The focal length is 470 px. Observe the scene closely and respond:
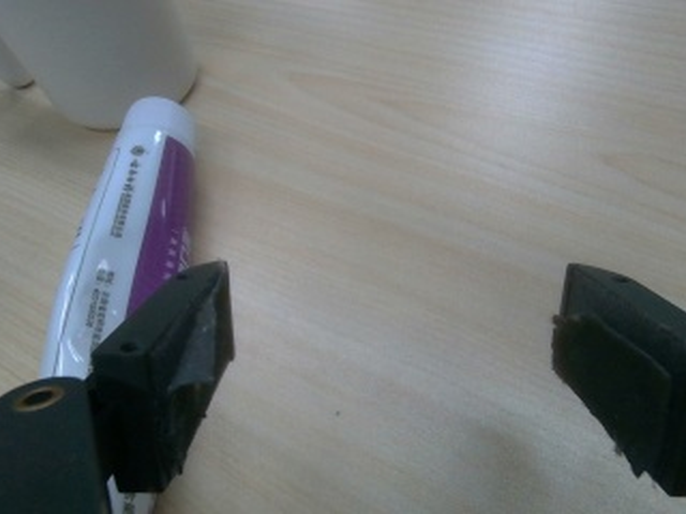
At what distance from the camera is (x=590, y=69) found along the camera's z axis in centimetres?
20.7

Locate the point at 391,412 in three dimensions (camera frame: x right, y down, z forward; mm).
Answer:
(14, 44, 133)

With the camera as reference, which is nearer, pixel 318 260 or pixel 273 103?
pixel 318 260

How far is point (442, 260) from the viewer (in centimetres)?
15.9

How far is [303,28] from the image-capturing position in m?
0.250

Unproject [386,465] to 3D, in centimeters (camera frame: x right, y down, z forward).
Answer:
(1.2, 5.6, 12.5)

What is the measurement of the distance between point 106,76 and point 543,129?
0.183 m

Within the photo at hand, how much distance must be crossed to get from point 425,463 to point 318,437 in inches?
1.18

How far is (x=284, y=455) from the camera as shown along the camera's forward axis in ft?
0.423

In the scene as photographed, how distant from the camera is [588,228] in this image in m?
0.160

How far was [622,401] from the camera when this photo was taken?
0.246ft

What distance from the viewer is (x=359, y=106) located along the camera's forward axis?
0.209 meters

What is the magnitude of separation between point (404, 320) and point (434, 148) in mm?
78

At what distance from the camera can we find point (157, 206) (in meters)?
0.154

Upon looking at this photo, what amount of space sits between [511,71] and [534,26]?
0.040 m

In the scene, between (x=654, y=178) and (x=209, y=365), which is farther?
(x=654, y=178)

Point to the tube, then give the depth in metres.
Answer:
(127, 230), 0.144 metres

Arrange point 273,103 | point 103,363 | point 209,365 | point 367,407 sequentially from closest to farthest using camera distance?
1. point 103,363
2. point 209,365
3. point 367,407
4. point 273,103
